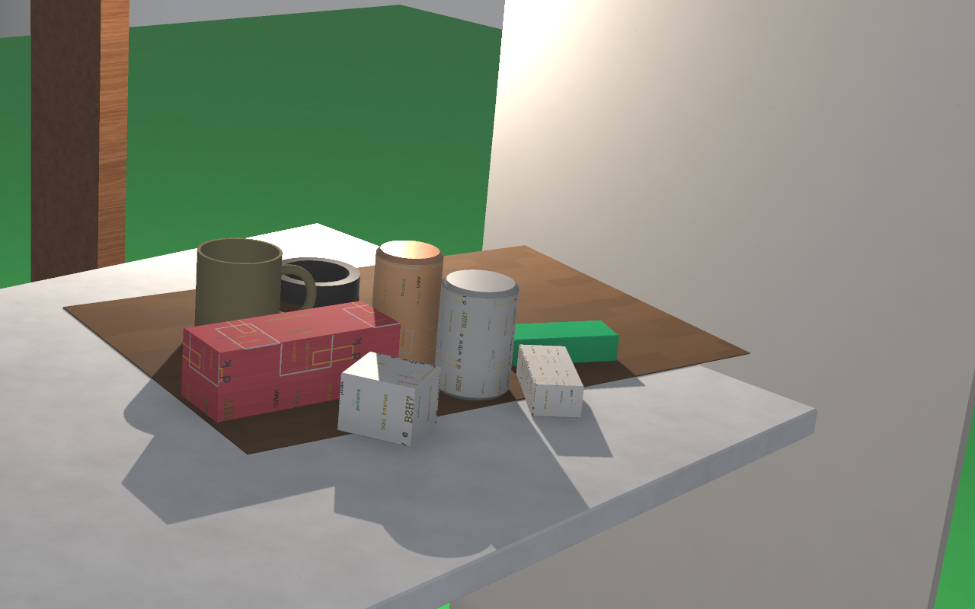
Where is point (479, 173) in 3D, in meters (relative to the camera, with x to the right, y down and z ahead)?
(-0.024, -0.402, 5.094)

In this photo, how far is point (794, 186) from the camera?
2016mm

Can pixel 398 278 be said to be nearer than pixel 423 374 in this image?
No

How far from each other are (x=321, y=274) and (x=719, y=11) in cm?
59.4

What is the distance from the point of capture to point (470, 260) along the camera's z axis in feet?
6.582

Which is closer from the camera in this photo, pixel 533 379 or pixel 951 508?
pixel 533 379

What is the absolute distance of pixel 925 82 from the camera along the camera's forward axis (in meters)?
1.875

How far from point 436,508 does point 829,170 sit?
0.824m

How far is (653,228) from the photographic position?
2.170 metres

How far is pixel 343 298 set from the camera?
5.951 ft

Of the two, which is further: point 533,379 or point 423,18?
point 423,18

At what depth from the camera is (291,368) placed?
152.1cm

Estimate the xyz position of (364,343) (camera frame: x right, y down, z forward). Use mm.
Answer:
(-115, 37, 1563)

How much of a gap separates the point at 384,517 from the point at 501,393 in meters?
0.285

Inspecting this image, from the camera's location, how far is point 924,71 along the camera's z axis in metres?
1.874

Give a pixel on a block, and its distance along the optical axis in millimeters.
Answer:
[572, 337], 1700 millimeters

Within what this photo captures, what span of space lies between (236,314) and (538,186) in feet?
2.393

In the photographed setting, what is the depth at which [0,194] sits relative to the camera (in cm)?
443.9
